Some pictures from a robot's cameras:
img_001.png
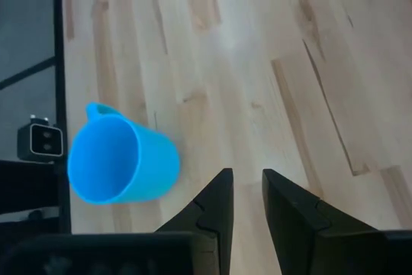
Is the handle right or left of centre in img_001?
left

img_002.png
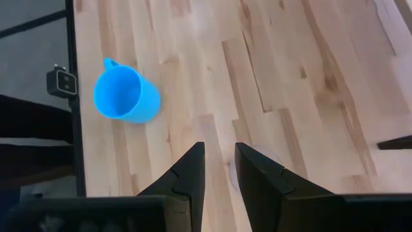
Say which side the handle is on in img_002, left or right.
left

